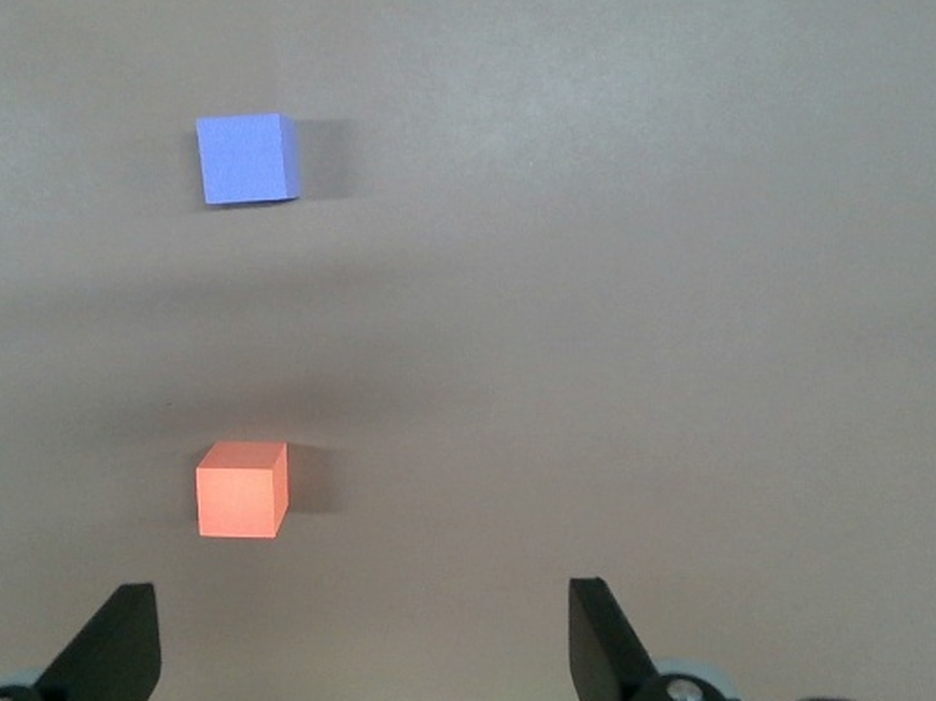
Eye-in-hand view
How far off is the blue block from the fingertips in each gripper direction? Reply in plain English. Move 10.1 centimeters to the left, 15.4 centimeters up and 35.3 centimeters forward.
